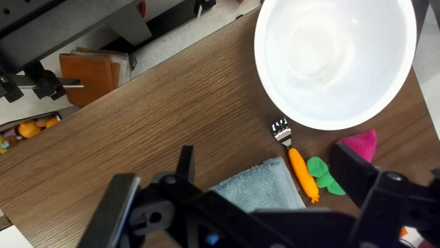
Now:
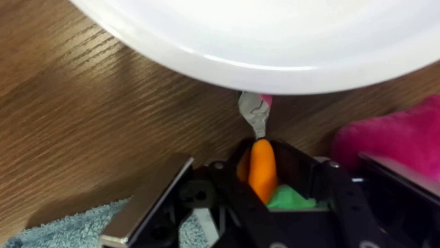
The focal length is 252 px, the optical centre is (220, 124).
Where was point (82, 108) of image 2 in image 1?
[230, 136]
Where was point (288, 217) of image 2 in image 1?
on the gripper
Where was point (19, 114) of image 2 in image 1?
[202, 139]
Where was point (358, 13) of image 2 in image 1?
[345, 104]
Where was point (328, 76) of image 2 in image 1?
[341, 126]
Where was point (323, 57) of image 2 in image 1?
[338, 120]
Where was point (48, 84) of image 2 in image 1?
[218, 126]
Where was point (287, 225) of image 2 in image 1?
on the gripper
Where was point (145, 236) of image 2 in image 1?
on the gripper
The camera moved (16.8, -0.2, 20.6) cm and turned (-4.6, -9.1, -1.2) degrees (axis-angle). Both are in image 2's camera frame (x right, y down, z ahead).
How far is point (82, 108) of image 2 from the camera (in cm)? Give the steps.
In image 1: (230, 136)
Lens distortion: small
With the camera's turn undone = (230, 136) rotated by (4.6, 9.1, 1.2) degrees = (271, 116)
Parallax in x = 271 - 82 = 189 px
Pixels from centre = 271 - 220 = 51 px
Depth = (focal length × move right - pixels from centre × move ahead) / parallax = (252 × 16.8 - 51 × 20.6) / 189 = (4233.6 - 1050.6) / 189 = 3183 / 189 = 16.8 cm
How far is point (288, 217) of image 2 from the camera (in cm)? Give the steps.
In image 1: it moves with the camera, so can't triangulate
Depth by eye ≈ 9.1 cm
